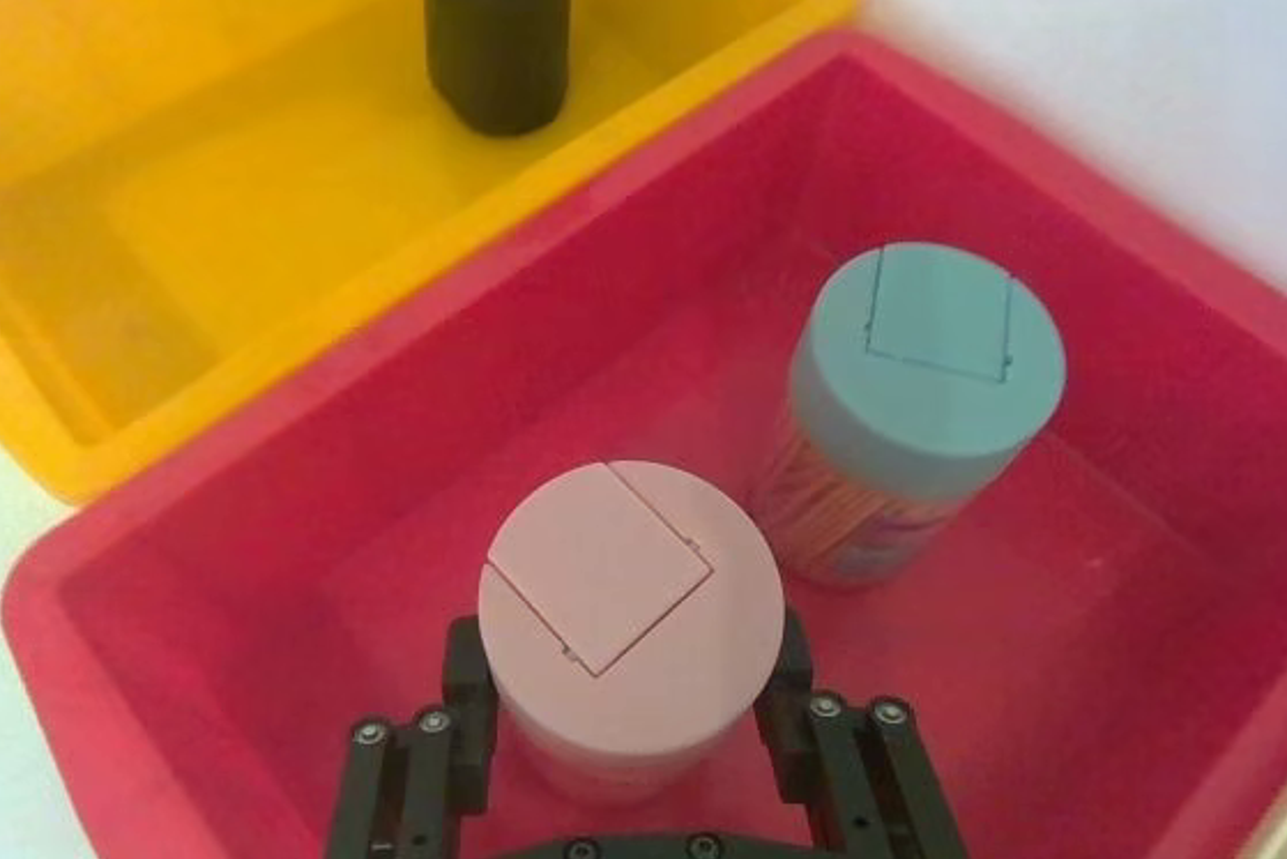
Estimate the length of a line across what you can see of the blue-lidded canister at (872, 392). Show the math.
True span ≈ 4.7 cm
Edges: (806, 326), (973, 494)
Span in pixels = √((973 - 806)² + (494 - 326)²) = 237 px
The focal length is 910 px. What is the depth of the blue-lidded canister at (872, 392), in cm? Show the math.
Distance = focal length × true span / span in pixels = 910 × 4.7 / 237 = 18.0 cm
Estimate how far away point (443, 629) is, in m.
0.226
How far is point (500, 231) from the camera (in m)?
0.200
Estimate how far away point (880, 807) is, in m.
0.139
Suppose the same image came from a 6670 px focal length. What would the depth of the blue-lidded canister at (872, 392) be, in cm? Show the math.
Distance = focal length × true span / span in pixels = 6670 × 4.7 / 237 = 132.3 cm
